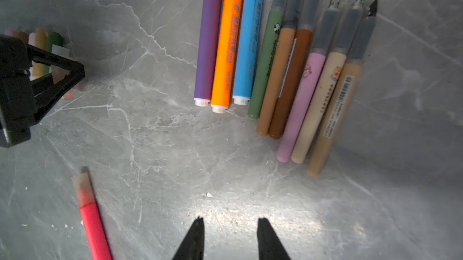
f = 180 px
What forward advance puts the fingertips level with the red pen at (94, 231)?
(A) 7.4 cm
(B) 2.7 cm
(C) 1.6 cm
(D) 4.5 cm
(A)

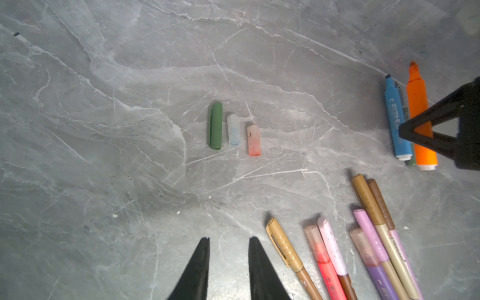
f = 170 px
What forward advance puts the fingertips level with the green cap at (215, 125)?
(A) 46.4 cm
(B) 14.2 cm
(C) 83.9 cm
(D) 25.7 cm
(B)

